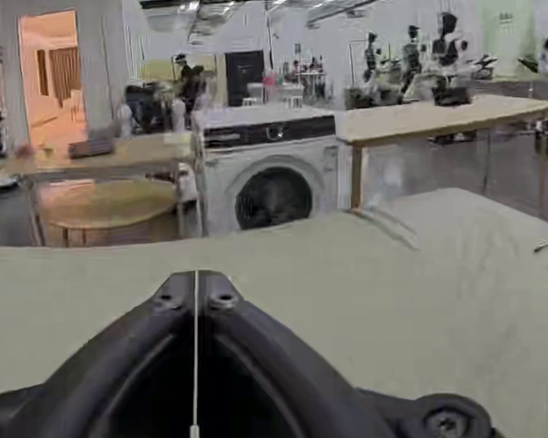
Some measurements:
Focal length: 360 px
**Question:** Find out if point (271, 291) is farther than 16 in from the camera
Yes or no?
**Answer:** yes

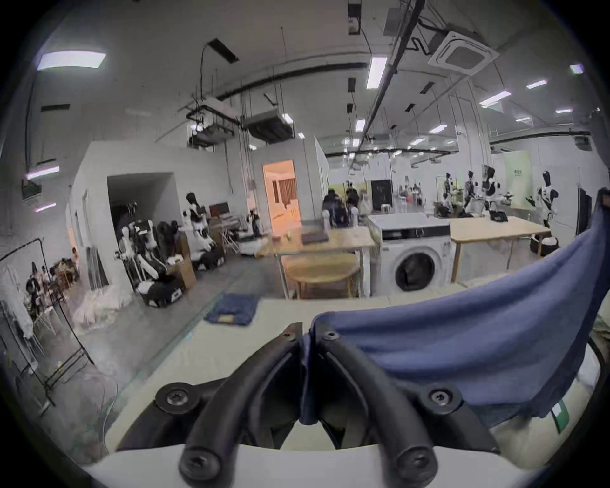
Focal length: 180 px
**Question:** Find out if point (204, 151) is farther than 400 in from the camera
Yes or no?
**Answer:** no

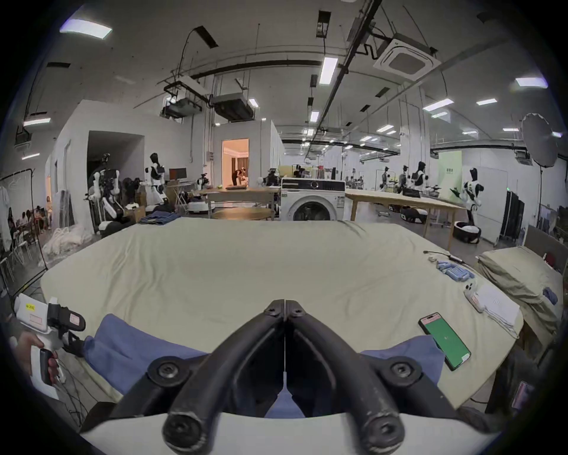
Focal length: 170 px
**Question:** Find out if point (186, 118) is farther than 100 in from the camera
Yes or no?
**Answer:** yes

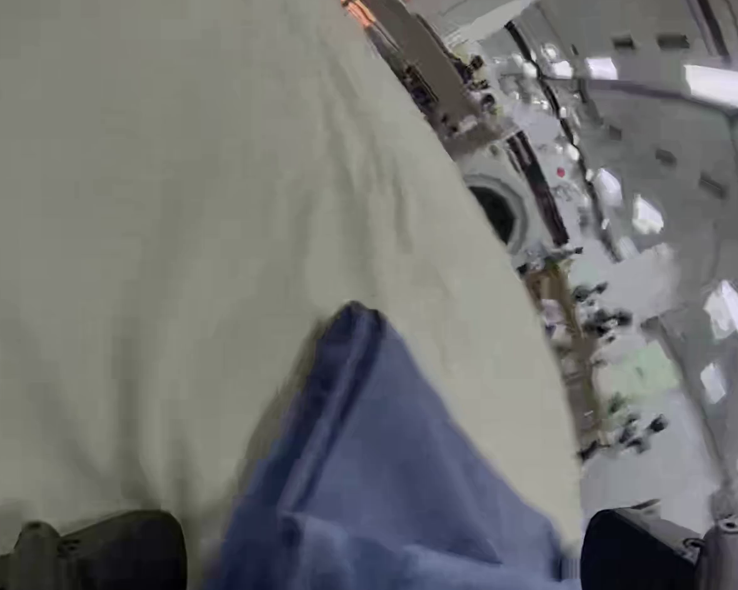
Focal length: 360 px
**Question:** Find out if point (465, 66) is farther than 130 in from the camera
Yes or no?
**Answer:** no

